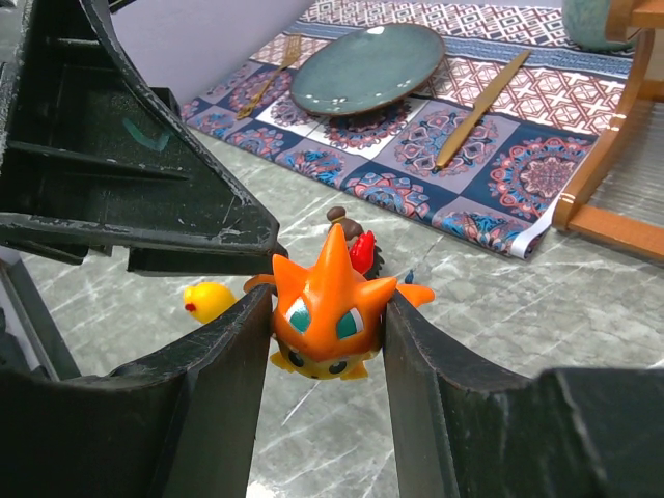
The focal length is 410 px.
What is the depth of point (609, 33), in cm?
23.7
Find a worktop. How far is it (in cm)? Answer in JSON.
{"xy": [498, 342], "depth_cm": 29.4}
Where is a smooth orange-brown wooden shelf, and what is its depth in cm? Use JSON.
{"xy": [612, 223], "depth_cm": 29.7}
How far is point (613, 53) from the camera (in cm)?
44.4
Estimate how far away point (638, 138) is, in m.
0.36
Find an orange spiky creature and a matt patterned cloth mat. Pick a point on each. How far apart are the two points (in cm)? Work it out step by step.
Orange spiky creature: pixel (331, 306), depth ~ 12.2 cm
Matt patterned cloth mat: pixel (519, 175), depth ~ 38.1 cm
Difference in the image plane ~ 19.1 cm
Depth difference = 38.1 - 12.2 = 25.9 cm
Straight-line distance = sqrt(difference in the image plane**2 + depth difference**2) = sqrt(19.1**2 + 25.9**2) = 32.2 cm
